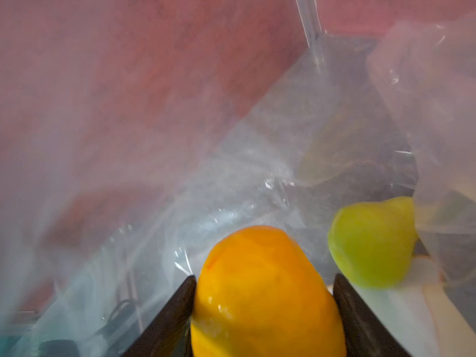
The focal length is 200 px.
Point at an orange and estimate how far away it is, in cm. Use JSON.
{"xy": [266, 310], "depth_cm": 6.8}
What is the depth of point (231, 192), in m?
0.413
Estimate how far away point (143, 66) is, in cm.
40.4
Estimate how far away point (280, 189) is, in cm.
36.2
